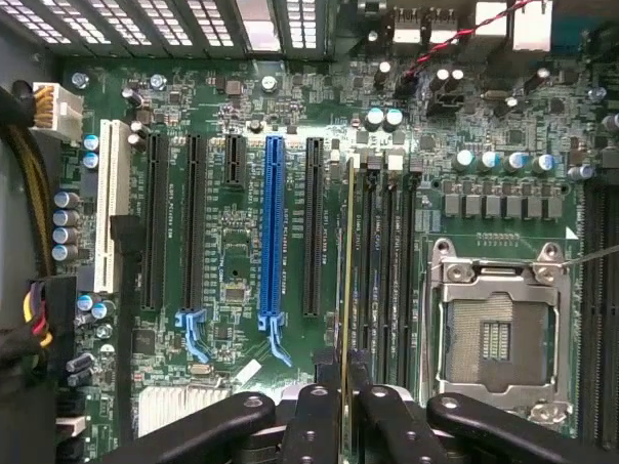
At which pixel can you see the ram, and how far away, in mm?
[346,276], 203 mm

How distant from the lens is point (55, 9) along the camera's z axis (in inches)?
6.83

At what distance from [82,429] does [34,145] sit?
0.482 feet

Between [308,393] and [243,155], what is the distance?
13.3 cm

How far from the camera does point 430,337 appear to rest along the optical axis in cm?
20.4

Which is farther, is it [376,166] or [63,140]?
[63,140]

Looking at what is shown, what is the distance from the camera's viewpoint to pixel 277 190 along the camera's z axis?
20.3 centimetres

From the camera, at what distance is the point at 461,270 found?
0.664ft

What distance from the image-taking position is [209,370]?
20.8cm

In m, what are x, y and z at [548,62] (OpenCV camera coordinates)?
(0.125, -0.089, 0.209)

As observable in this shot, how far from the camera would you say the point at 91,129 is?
214 millimetres

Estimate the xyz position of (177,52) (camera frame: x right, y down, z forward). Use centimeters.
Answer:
(-6.8, -9.3, 20.9)

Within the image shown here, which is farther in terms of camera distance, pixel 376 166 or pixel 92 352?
pixel 92 352

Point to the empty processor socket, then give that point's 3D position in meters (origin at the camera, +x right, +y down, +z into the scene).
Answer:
[497, 337], at (0.096, 0.054, 0.203)

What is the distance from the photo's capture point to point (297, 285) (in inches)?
8.25

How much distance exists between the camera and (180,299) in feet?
0.685

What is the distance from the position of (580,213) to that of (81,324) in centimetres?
26.1

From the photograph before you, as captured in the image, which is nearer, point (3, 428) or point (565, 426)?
point (3, 428)

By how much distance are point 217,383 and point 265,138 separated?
12.8cm
